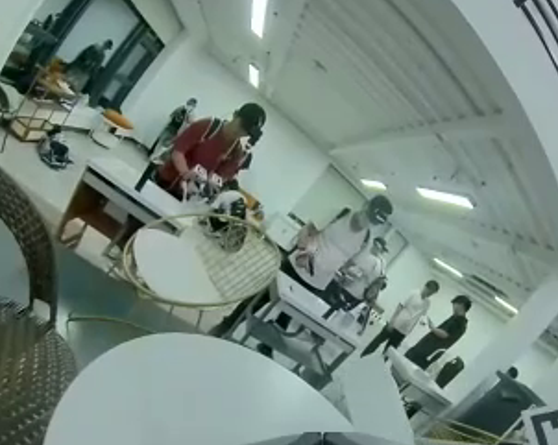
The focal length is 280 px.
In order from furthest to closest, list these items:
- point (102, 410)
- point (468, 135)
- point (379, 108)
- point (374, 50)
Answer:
point (379, 108), point (374, 50), point (468, 135), point (102, 410)

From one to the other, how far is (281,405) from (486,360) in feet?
8.318

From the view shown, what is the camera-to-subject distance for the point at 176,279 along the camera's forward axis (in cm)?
92.0

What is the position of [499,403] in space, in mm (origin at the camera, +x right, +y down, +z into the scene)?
(1499, 1156, 1259)

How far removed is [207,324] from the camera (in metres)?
2.153

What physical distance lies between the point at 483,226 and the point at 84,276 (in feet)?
14.969

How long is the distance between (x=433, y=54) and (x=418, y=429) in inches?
129.55

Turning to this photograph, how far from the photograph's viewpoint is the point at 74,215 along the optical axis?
4.730 ft

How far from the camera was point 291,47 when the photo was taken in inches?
148.85

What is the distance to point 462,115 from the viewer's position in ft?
7.592

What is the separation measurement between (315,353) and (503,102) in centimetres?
223.0

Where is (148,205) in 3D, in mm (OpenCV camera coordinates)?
(-653, -101, 1396)

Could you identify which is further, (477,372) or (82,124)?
(82,124)

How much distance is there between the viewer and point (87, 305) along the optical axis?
1124 mm

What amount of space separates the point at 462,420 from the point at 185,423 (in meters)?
2.153

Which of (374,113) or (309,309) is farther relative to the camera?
(374,113)

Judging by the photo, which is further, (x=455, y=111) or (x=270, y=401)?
(x=455, y=111)

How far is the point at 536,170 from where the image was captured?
1617 mm

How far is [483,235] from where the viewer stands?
3.433 metres

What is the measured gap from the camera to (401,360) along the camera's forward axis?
6.522ft

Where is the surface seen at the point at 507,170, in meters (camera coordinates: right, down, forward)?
(2.191, -0.636, 2.282)

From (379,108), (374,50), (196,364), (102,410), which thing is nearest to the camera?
(102,410)

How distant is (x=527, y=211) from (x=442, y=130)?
1.295 m
